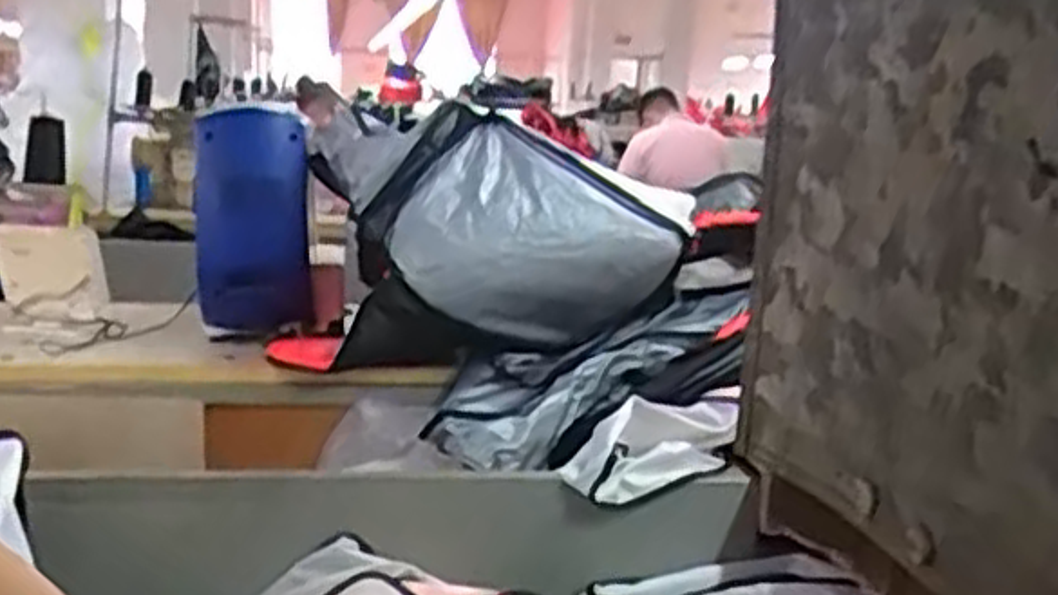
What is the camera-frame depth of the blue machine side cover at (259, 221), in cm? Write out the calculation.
Edges: (248, 105), (254, 337)
True size parallel to the image plane ≈ 34.8 cm
Size in the image = √((254 - 248)² + (337 - 105)²) = 232 px
Focal length ≈ 1150 px
Depth = focal length · true size / size in the image = 1150 · 34.8 / 232 = 172.5 cm
